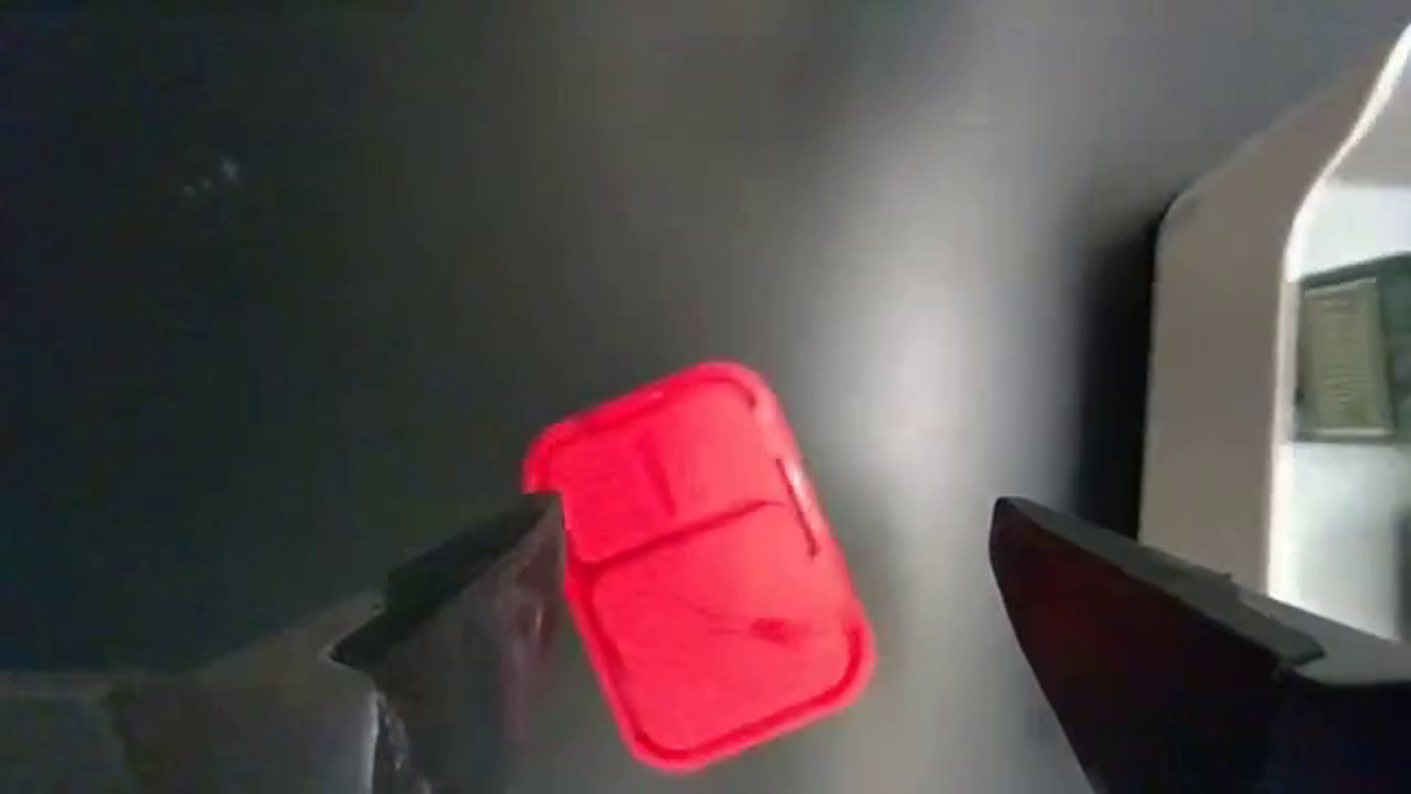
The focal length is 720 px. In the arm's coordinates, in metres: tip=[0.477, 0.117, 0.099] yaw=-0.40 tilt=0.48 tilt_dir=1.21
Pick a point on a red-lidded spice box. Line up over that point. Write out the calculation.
Red-lidded spice box: at (695, 561)
Spot straight below the gripper: (775, 518)
Error right in the picture: about -0.013 m
Error up in the picture: about -0.007 m
Picture right, in the arm's axes = (cos(yaw), sin(yaw)) = (cos(-0.40), sin(-0.40)) = (0.921, -0.389)
Picture up, in the arm's axes = (-sin(yaw), cos(yaw)) = (0.389, 0.921)
Move = error right * picture right + error up * picture up = -0.013 * (0.921, -0.389) + (-0.007) * (0.389, 0.921) = (-0.015, -0.001) m
Goal = tip + move = (0.477, 0.117) + (-0.015, -0.001) = (0.462, 0.116) m
Distance to move = sqrt((-0.015)^2 + (-0.001)^2) = 0.015 m
Lined up to begin with (within 0.02 m)? 0.015 < 0.02, so yes
